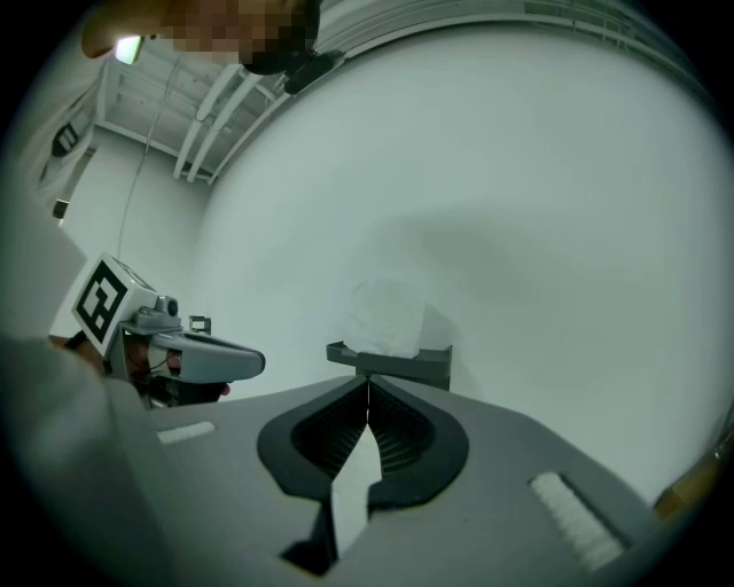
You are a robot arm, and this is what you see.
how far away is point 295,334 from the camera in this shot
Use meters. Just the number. 0.397
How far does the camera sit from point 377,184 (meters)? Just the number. 0.346
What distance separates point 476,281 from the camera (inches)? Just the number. 9.3
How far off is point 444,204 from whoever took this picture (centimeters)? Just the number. 27.3
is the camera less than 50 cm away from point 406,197 yep
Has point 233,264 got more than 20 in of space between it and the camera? yep
